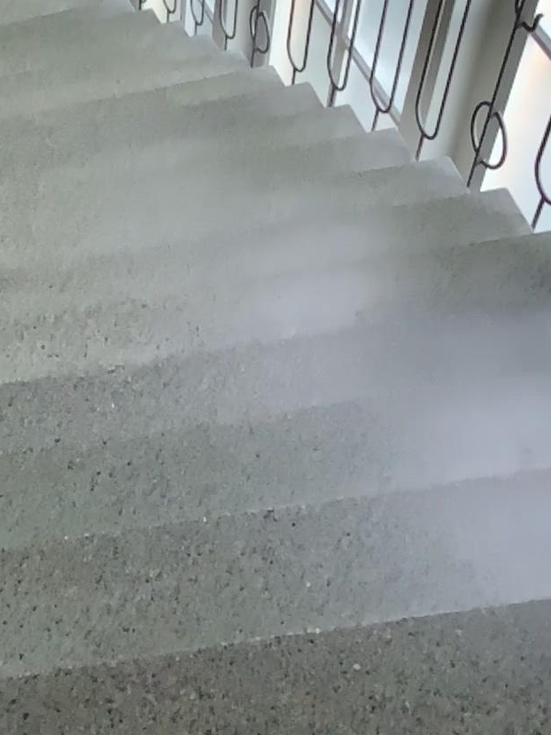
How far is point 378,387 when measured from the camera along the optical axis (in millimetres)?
2670

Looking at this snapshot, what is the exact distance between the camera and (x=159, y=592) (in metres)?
2.04

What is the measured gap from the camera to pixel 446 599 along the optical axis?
205 centimetres

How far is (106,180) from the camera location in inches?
161

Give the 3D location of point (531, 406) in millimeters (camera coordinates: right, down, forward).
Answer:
(455, 68, 2575)

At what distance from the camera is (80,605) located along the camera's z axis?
201 centimetres

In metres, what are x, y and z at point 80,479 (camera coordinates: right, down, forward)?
(-0.33, 0.19, 2.39)

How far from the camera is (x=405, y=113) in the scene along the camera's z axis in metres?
4.29

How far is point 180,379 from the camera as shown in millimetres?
2742

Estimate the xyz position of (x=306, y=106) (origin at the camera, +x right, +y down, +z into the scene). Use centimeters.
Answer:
(10, -86, 468)

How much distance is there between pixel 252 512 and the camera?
2.25 meters

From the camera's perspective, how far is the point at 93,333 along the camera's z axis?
3.00 m

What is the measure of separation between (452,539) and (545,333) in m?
0.82
